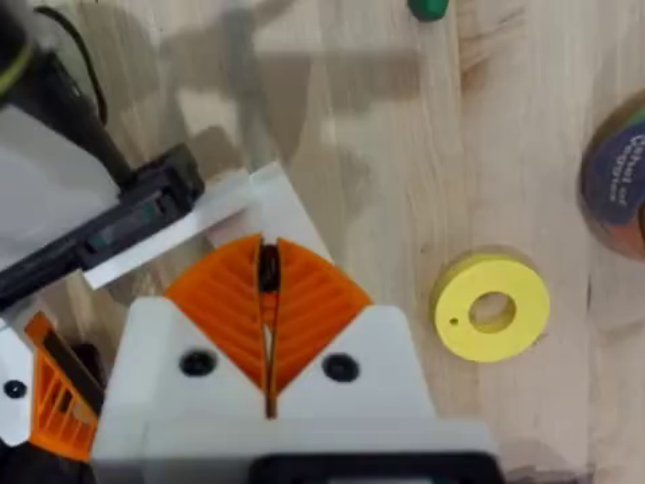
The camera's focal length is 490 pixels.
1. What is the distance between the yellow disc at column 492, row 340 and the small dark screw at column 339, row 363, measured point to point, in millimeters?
324 mm
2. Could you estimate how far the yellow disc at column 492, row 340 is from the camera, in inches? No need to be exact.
15 in
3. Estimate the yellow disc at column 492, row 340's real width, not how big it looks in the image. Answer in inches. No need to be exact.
4 in
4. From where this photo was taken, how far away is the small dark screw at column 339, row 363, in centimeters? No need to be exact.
12 cm
